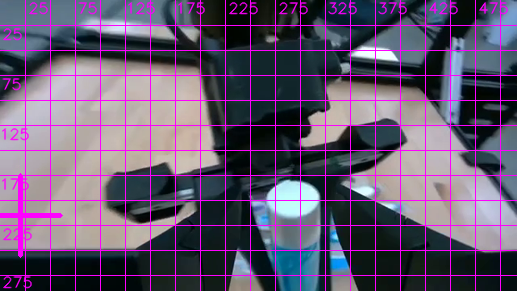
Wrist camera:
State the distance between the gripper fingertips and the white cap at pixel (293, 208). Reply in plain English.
Looks like 0.7 cm.
